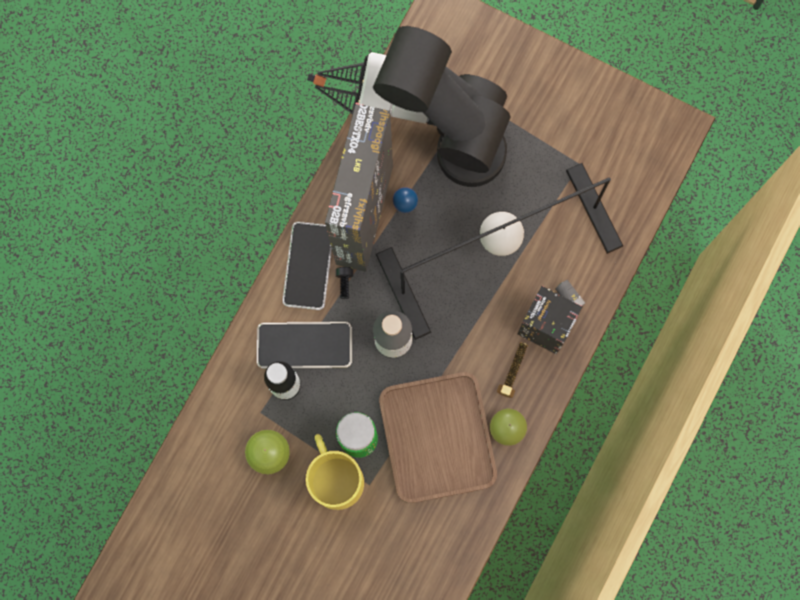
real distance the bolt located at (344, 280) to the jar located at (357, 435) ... 29 cm
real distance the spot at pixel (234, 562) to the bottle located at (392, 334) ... 46 cm
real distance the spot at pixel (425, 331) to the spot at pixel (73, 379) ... 113 cm
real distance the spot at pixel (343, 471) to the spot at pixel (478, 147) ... 57 cm
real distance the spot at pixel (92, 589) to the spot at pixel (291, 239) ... 66 cm
